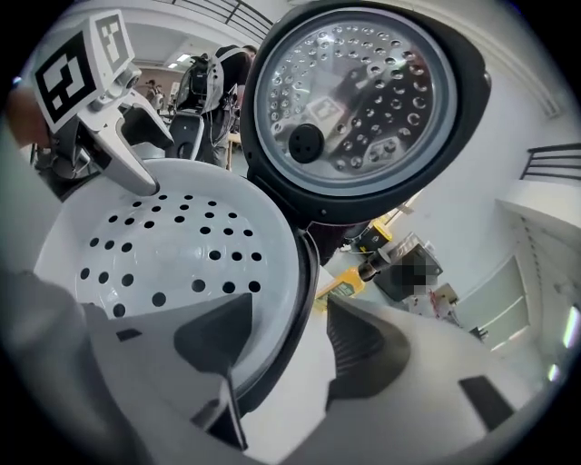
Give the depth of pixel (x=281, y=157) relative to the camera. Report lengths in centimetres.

about 16.8 centimetres

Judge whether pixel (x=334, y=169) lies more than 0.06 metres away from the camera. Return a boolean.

true

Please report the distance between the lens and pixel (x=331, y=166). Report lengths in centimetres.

about 13.9 centimetres

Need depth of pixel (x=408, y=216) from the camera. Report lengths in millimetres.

about 1873 millimetres

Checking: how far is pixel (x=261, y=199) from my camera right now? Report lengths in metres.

about 0.139 metres

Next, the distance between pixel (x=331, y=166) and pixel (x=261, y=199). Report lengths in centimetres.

about 8.4 centimetres

